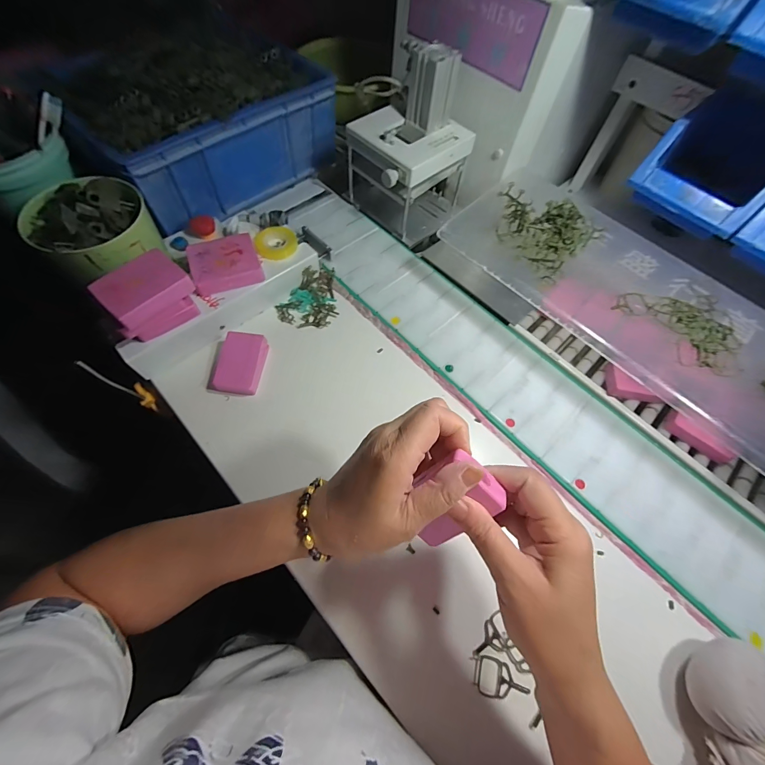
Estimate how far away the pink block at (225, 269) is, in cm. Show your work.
Edge pixels: (190, 273), (258, 255)
Physical span ≈ 8.7 cm
Span in pixels = √((258 − 190)² + (273 − 255)²) = 70 px
Focal length ≈ 350 px
Depth = focal length × physical span ÷ span in pixels = 350 × 8.7 ÷ 70 = 43.5 cm
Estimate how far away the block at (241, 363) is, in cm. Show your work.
Edge pixels: (248, 333), (230, 394)
Physical span ≈ 7.6 cm
Span in pixels = √((248 − 230)² + (394 − 333)²) = 64 px
Depth = focal length × physical span ÷ span in pixels = 350 × 7.6 ÷ 64 = 41.6 cm
